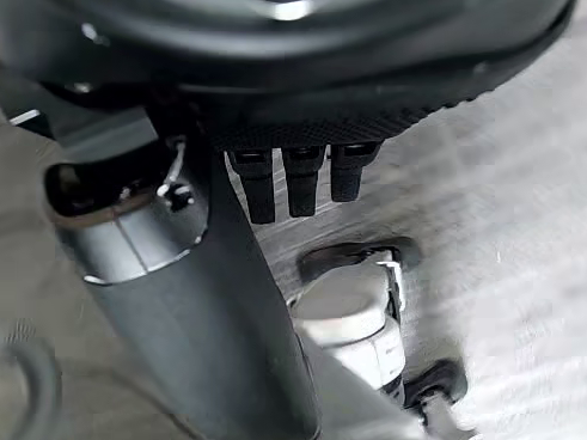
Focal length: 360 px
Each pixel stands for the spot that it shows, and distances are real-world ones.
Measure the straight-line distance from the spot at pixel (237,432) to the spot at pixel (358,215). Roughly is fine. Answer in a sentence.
From the spot at pixel (237,432) to the spot at pixel (358,215) it is 529 mm.
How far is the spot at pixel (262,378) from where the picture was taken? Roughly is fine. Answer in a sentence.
In camera coordinates, the spot at pixel (262,378) has a depth of 78 mm.
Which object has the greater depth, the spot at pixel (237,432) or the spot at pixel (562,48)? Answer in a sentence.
Between the spot at pixel (562,48) and the spot at pixel (237,432), the one that lies farther from the camera is the spot at pixel (562,48).
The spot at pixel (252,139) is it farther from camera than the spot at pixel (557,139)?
No
